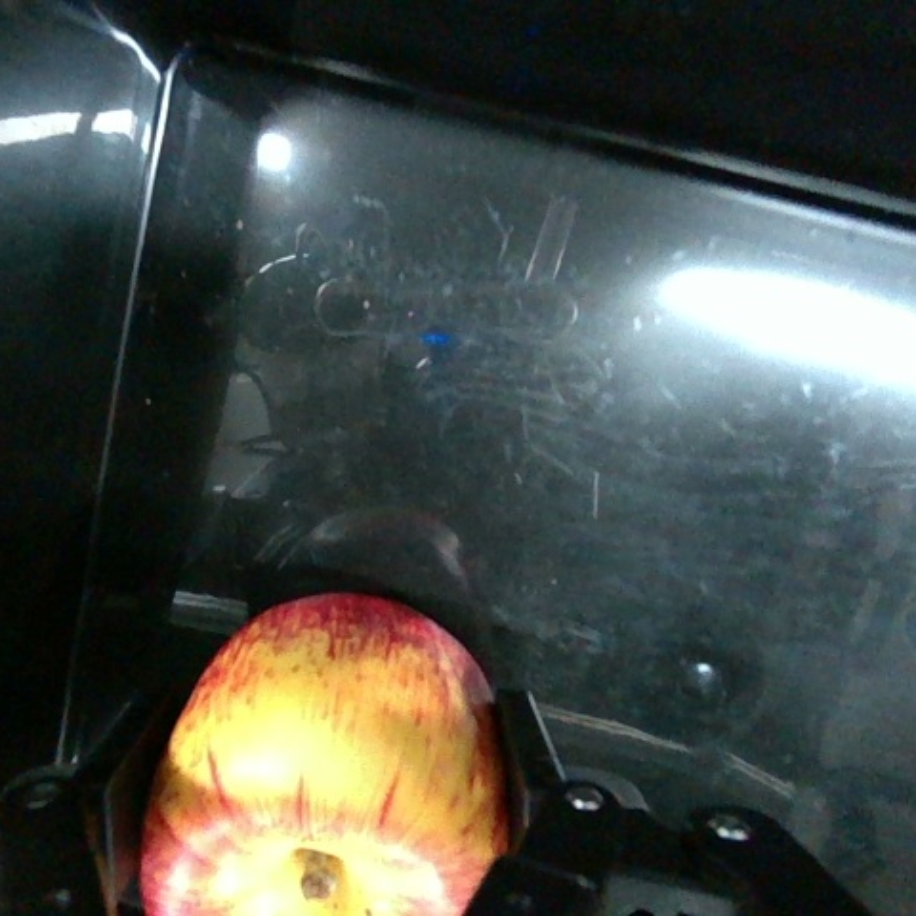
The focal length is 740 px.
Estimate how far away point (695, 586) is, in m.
0.168
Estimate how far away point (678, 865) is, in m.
0.104
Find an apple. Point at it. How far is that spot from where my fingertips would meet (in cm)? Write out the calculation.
Where the fingertips would meet: pixel (333, 745), depth ~ 16.4 cm
Apple: pixel (329, 781), depth ~ 11.9 cm
Ahead = object depth - fingertip depth = 11.9 - 16.4 = -4.5 cm
Right of the fingertips ~ 0.2 cm
Down from the fingertips ~ -1.1 cm
Total distance = sqrt(ahead**2 + right**2 + down**2) = sqrt((-4.5)**2 + 0.2**2 + (-1.1)**2) = 4.6 cm
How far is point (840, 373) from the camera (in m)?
0.154
